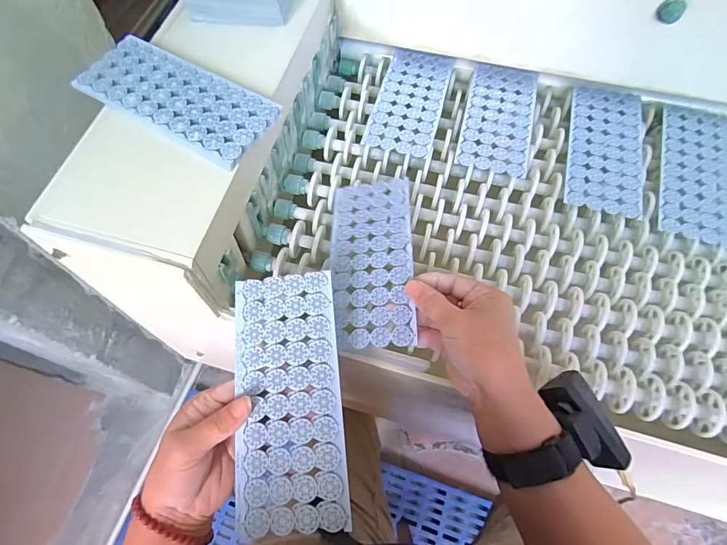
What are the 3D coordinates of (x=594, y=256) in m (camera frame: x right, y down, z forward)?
(0.240, -0.017, 0.465)

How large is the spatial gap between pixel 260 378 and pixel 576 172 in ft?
1.336

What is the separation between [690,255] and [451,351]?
1.032 ft

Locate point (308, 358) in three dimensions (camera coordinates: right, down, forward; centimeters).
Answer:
(-4.4, 6.7, 33.3)

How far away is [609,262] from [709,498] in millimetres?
630

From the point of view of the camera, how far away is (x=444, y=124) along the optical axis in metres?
0.544

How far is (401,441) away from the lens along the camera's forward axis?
125.1 cm

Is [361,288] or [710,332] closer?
[361,288]

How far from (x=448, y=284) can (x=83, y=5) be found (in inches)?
26.86

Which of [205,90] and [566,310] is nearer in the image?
[205,90]

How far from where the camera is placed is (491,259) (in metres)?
0.455

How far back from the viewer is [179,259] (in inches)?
12.62

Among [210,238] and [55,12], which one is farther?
[55,12]

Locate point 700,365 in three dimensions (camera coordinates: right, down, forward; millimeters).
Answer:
(307, 85, 415)

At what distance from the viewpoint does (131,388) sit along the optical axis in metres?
1.256

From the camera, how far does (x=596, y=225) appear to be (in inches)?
18.76

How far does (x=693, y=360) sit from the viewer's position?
42.8cm

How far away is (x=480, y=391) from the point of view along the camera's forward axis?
12.84 inches

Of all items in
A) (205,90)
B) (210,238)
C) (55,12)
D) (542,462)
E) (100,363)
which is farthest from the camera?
(100,363)

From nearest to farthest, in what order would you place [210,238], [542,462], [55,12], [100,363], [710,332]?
1. [542,462]
2. [210,238]
3. [710,332]
4. [55,12]
5. [100,363]

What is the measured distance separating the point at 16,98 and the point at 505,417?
70.1 centimetres

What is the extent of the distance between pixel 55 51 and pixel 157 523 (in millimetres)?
644

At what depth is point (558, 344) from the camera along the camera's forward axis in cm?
42.3
